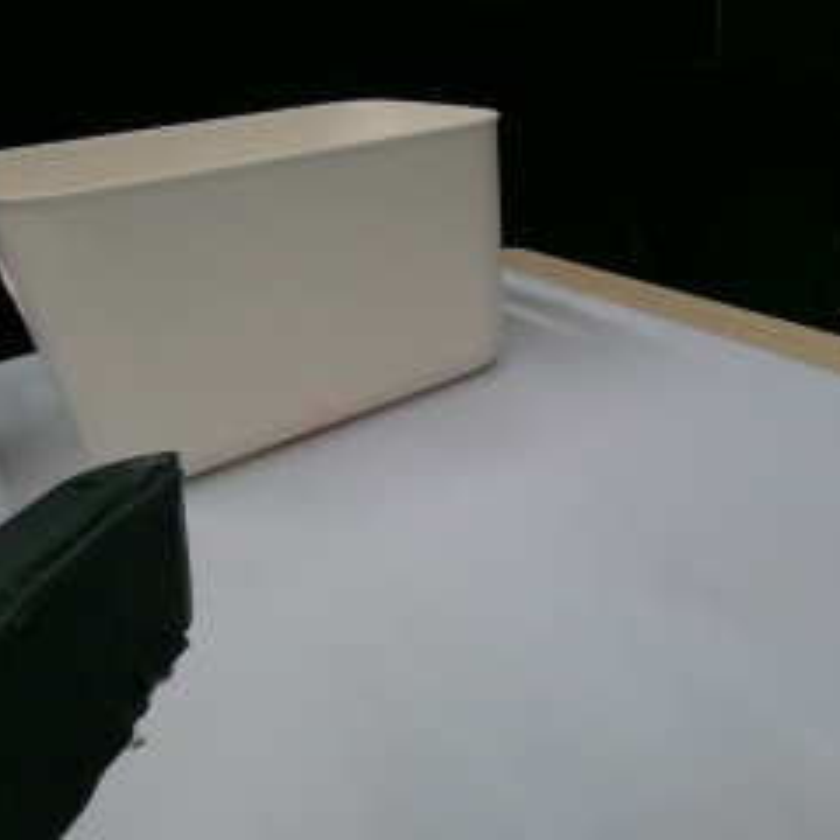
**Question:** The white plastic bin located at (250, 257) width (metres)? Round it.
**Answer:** about 0.24 metres

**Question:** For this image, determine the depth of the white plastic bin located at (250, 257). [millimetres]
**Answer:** about 347 millimetres

